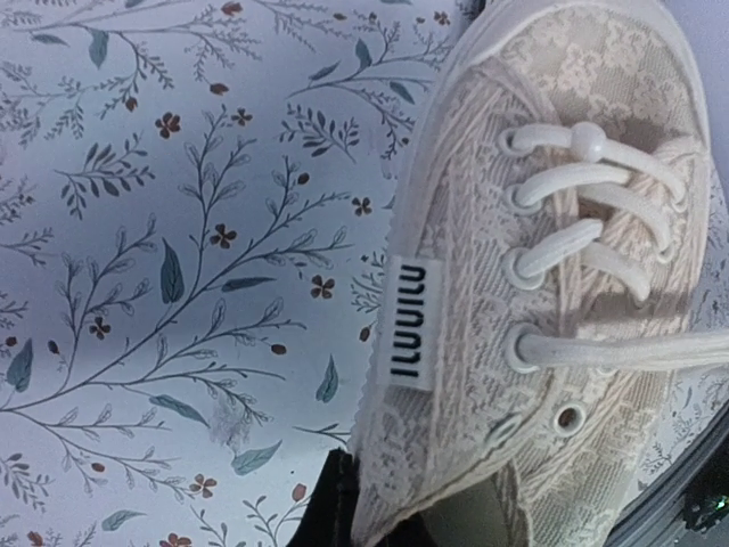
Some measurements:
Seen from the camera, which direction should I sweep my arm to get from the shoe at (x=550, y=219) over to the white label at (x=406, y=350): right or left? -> left
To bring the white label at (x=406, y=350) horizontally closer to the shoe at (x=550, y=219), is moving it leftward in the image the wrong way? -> yes
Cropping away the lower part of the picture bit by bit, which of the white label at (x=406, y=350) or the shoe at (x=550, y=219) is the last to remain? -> the shoe
